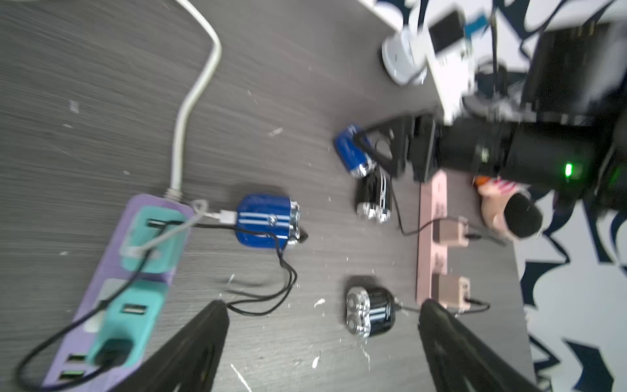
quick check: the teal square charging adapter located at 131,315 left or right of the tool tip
Left.
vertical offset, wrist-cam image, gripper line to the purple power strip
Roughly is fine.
Down by 0.07m.
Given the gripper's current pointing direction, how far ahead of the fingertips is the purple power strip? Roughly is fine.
0.03m.
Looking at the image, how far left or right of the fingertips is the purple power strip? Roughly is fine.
Left by 0.17m.
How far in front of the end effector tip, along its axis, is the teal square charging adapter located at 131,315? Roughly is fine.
0.04m.
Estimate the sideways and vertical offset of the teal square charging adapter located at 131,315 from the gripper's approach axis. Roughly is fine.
Left by 0.13m; down by 0.06m.
